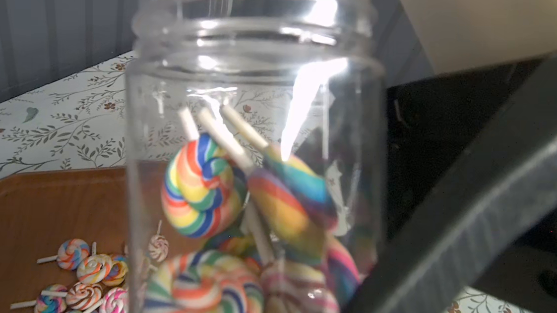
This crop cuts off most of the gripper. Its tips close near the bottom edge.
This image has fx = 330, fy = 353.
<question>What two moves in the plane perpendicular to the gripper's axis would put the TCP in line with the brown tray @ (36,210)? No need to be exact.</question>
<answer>left 8 inches, down 5 inches</answer>
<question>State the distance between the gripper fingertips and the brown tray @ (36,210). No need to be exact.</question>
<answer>around 12 inches</answer>
